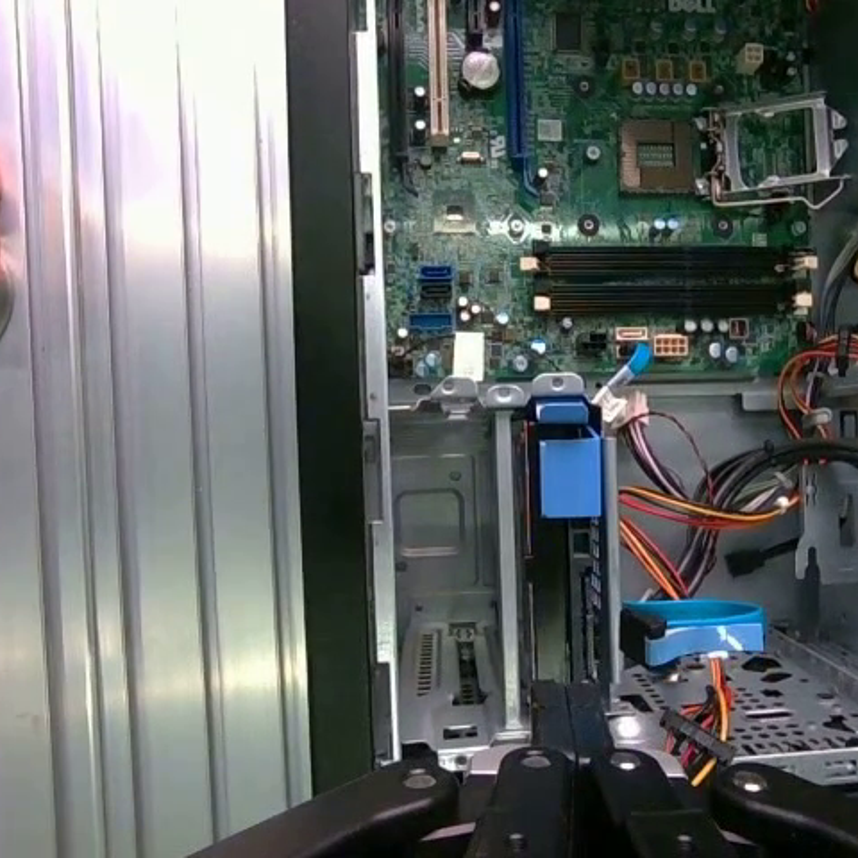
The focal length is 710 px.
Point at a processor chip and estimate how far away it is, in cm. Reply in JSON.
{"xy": [656, 147], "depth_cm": 38.0}
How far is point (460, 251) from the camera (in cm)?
37.1
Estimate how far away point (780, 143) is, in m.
0.38
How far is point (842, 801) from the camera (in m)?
0.10
